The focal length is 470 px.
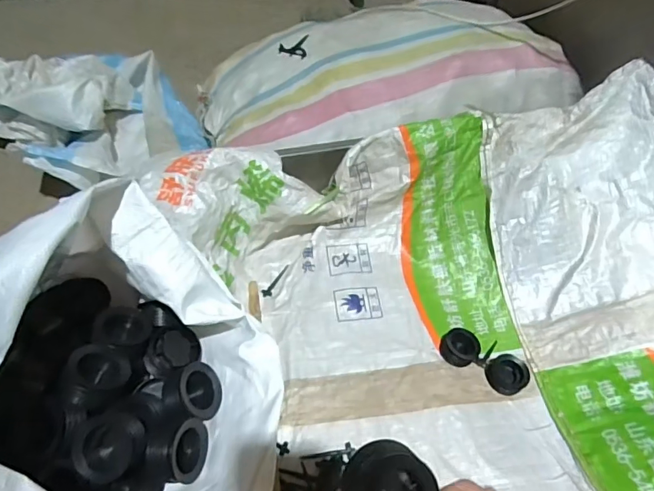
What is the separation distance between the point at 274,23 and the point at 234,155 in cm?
115.5

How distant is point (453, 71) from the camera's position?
1014 millimetres

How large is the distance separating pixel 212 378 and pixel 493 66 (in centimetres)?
89.5

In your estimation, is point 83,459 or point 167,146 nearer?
point 83,459

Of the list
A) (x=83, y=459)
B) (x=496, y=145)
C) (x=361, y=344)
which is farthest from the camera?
(x=496, y=145)

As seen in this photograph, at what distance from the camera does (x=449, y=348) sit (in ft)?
2.53

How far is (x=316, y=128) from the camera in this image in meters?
0.93

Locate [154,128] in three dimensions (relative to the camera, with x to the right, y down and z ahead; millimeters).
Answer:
(-414, -282, 1118)

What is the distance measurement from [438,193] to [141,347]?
0.60m

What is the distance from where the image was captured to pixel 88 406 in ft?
1.52

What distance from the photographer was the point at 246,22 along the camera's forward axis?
1.75 meters

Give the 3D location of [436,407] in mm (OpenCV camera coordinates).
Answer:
(170, 251, 725)

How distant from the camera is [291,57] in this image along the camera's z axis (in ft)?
3.48

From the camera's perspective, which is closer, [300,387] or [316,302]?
[300,387]

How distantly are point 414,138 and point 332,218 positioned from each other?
8.36 inches

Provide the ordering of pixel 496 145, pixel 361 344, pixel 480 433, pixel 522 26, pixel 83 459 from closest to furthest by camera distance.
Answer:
pixel 83 459 → pixel 480 433 → pixel 361 344 → pixel 496 145 → pixel 522 26

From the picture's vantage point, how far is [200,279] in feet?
1.70

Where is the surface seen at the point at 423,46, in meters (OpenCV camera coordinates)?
(0.213, -0.437, 1.026)

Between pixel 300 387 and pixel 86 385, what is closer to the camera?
pixel 86 385

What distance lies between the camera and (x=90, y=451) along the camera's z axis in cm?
45.1

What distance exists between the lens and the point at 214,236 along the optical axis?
79.9cm

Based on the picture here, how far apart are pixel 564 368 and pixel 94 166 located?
98.2 cm

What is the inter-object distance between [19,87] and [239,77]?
560 mm
